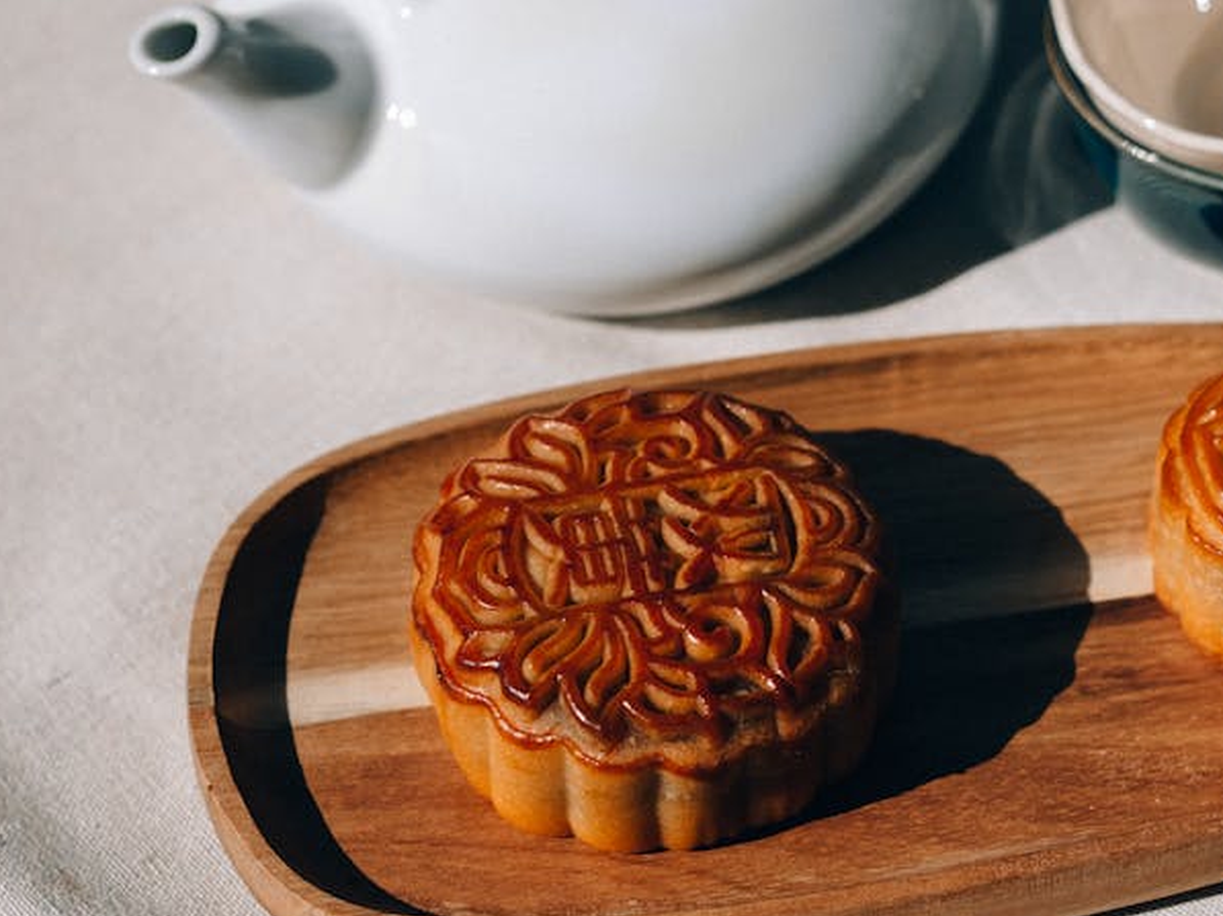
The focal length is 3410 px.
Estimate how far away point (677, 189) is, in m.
0.638
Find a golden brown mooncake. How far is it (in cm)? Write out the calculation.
Location: (654, 621)
Edges: (414, 621), (894, 617)
Apparent span = sqrt((894 - 414)**2 + (621 - 617)**2) = 480 px
Physical span ~ 8.2 cm
Distance = focal length * physical span / apparent span = 3410 * 8.2 / 480 = 58.3 cm
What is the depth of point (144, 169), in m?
0.735
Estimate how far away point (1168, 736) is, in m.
0.608
